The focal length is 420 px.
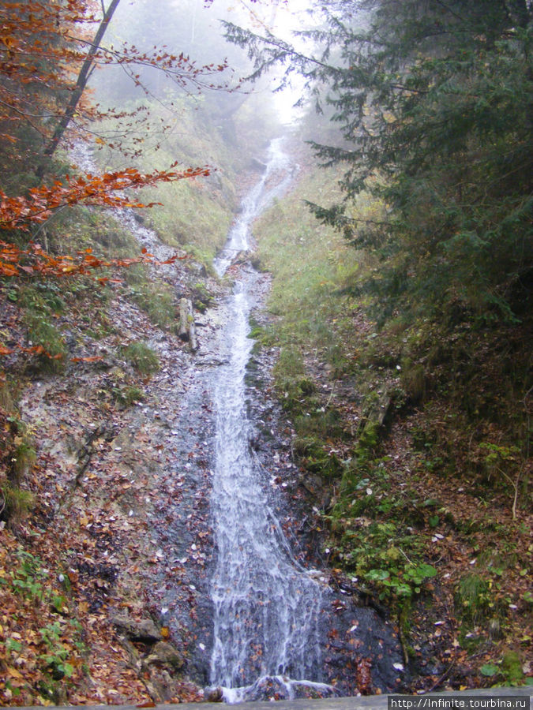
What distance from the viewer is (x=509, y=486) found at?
5598mm

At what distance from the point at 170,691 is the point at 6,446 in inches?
140

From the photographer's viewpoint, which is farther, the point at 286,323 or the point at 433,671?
the point at 286,323

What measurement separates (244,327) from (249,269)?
20.2 feet

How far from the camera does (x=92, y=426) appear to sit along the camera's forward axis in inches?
291

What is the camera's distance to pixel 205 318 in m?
13.8

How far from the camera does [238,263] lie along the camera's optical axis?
63.3ft

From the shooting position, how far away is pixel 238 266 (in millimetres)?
18984

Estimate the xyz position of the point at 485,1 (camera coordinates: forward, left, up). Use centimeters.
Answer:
(610, -320, 518)

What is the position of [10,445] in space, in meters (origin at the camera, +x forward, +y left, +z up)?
(5.53, 3.40, -1.20)

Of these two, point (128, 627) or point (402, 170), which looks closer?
point (128, 627)

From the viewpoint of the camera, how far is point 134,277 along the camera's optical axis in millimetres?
12117

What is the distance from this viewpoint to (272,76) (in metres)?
41.2

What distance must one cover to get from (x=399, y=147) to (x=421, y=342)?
365cm

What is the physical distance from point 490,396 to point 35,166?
9812 millimetres

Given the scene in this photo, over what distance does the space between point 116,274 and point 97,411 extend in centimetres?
502

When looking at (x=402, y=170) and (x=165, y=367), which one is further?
(x=165, y=367)

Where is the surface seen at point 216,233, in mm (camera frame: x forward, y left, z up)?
(20844, 2489, 6105)

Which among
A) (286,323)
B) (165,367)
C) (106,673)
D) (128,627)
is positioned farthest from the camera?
(286,323)

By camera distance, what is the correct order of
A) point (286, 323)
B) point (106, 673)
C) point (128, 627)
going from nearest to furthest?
point (106, 673) < point (128, 627) < point (286, 323)

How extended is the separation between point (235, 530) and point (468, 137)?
722 cm

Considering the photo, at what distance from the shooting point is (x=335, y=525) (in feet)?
22.0

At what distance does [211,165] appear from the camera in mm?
26047
